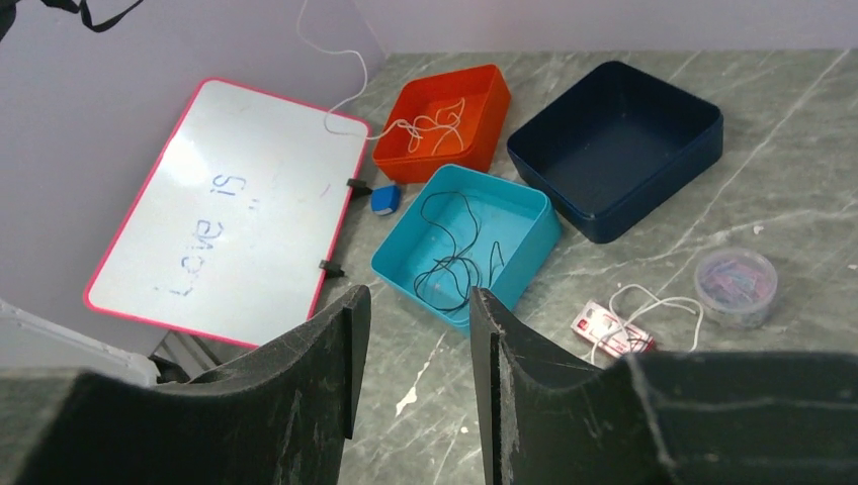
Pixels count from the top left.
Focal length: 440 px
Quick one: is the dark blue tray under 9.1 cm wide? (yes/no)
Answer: No.
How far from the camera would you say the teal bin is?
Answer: 59 cm.
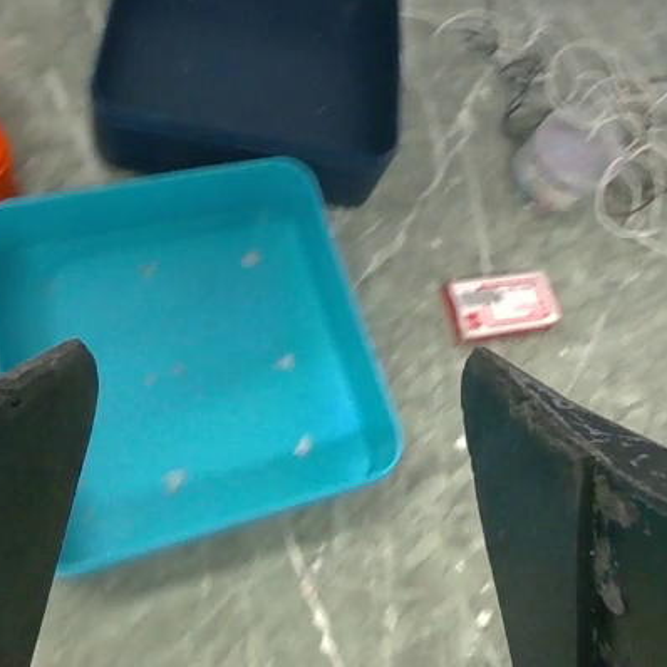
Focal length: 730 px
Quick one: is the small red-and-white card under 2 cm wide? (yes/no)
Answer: No.
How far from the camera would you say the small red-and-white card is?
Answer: 45 cm.
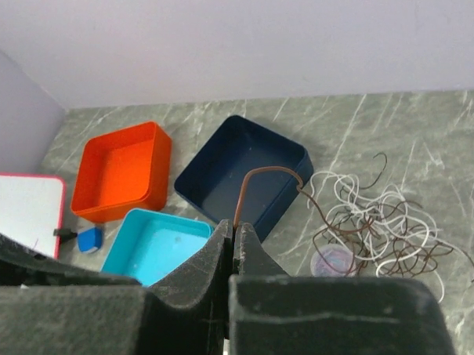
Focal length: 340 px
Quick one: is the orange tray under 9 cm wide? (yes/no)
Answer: No.
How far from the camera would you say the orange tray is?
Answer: 75 cm.
